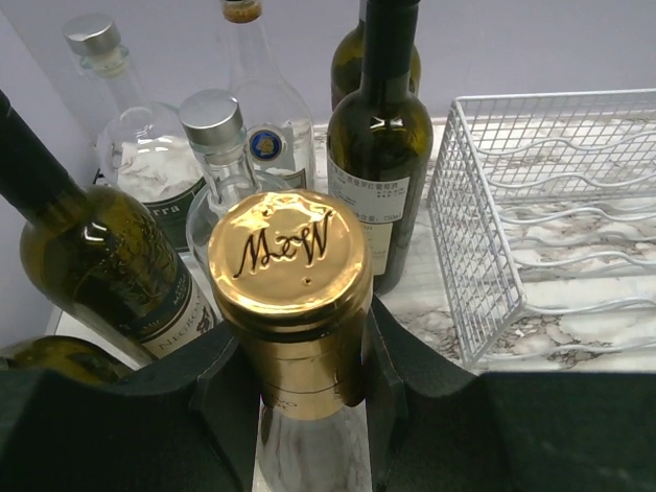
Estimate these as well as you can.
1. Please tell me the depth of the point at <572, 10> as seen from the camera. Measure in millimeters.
It's about 458 millimeters away.
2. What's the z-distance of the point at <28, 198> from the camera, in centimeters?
The camera is 18.9 centimeters from the point at <28, 198>.
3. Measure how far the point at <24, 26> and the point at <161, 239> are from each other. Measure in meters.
Estimated: 0.377 meters.
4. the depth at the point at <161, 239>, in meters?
About 0.256 meters.
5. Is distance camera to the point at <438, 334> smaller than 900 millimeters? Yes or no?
yes
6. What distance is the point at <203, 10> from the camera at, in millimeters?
Roughly 444 millimeters.
